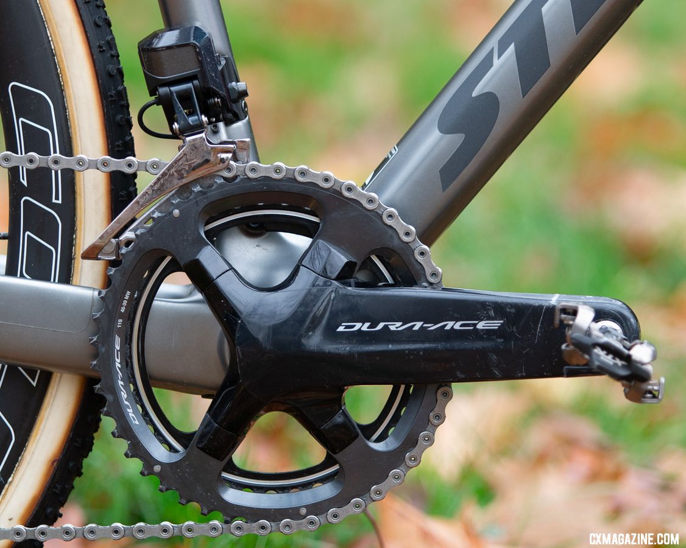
Query: What distance is there between the large chainring located at column 201, row 237 and the crank arm located at column 401, row 333?
a: 7.5cm b: 25.8cm c: 11.4cm d: 17.1cm
Result: c
Query: Straight-line distance, the bicycle crankset located at column 319, row 339 to the spot at pixel column 466, row 161?
a: 12.5cm b: 21.1cm
Result: a
Query: Are the camera and the bicycle crankset located at column 319, row 339 separated by more than 40cm?
a: Yes b: No
Result: a
Query: Between the spot at pixel column 21, row 305 and the spot at pixel column 385, row 451, how far is it?
a: 20.5cm b: 9.6cm c: 44.1cm d: 4.5cm
Result: a
